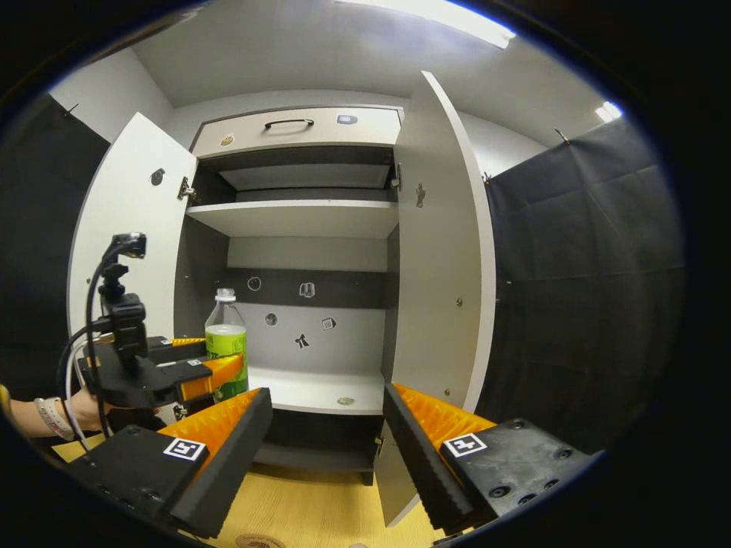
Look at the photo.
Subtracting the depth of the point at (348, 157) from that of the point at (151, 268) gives -20.6 centimetres.
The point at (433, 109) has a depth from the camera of 23.3 centimetres.
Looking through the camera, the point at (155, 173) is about 28.4 centimetres away.
